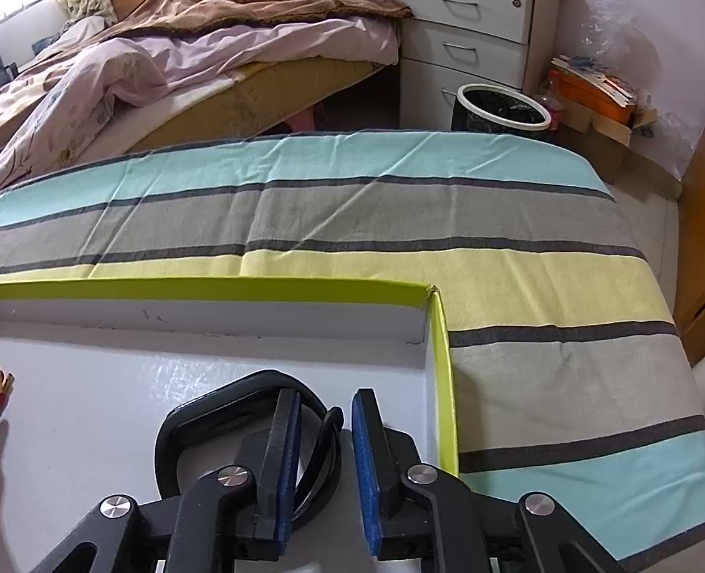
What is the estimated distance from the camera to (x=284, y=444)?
8.5 centimetres

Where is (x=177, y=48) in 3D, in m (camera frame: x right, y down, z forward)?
(-0.365, -0.523, 0.651)

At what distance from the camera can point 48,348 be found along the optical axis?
150 mm

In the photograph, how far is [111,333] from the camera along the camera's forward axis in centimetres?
15.4

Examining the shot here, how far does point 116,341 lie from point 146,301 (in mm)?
32

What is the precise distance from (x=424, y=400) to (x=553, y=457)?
0.055 metres

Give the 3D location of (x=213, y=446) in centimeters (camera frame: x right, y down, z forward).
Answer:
(-5.0, 5.8, 12.4)

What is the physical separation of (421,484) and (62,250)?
25.1 cm

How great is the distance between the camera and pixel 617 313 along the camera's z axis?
0.154 meters

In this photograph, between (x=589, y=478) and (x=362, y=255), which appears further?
(x=362, y=255)

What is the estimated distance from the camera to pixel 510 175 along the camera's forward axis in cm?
21.9

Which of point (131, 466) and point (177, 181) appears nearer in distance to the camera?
point (131, 466)

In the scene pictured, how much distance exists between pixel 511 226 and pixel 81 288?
21.4cm

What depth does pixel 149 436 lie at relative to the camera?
0.126 m

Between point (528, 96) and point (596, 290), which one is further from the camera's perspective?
point (528, 96)

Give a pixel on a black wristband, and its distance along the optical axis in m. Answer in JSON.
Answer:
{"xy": [214, 411], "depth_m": 0.118}

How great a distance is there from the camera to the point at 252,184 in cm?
22.0

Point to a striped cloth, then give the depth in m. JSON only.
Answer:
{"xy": [389, 212], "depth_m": 0.200}

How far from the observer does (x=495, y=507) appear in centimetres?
7.0
